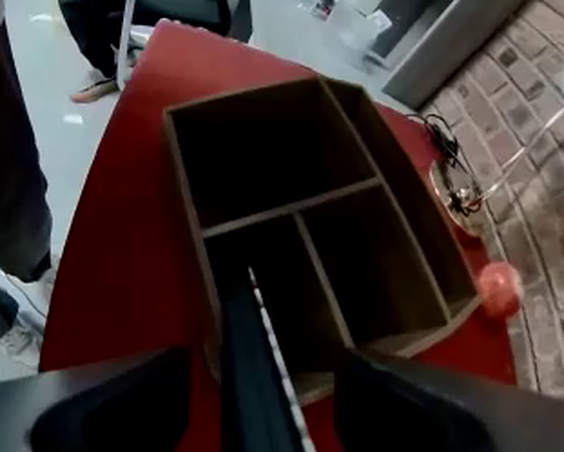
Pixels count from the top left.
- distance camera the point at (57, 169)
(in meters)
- It's 0.893 meters away.
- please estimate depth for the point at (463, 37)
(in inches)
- About 19.1 inches from the camera.
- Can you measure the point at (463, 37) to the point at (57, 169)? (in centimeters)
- About 141.1 centimeters, straight-line.
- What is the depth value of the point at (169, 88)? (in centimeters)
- Maybe 27.8 centimeters.
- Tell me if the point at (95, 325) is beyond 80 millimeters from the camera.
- yes
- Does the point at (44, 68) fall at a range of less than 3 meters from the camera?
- yes
